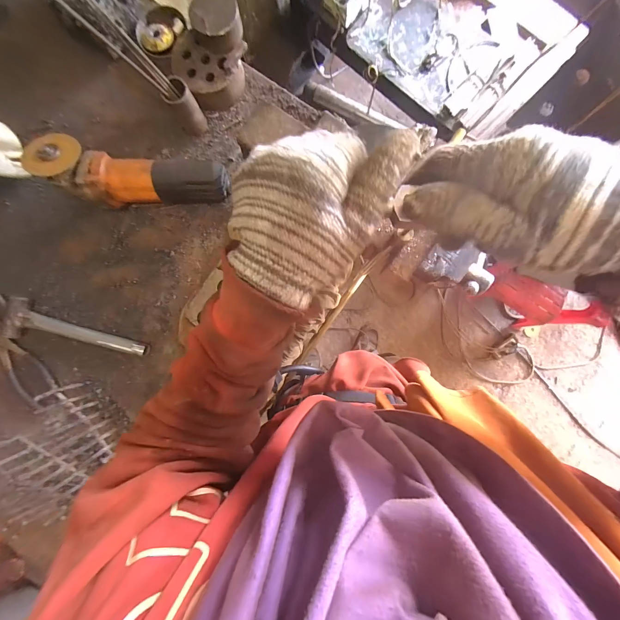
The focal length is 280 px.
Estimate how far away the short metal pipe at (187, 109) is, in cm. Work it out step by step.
Edges: (168, 78), (205, 132)
Physical size: about 10.8 cm
Size in the image = sqrt((205 - 168)^2 + (132 - 78)^2) = 65 px
Distance = focal length * physical size / size in the image = 280 * 10.8 / 65 = 46.5 cm
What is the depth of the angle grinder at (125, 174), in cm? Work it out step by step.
Edges: (20, 157), (228, 195)
Physical size: about 34.1 cm
Size in the image = sqrt((228 - 20)^2 + (195 - 157)^2) = 211 px
Distance = focal length * physical size / size in the image = 280 * 34.1 / 211 = 45.3 cm
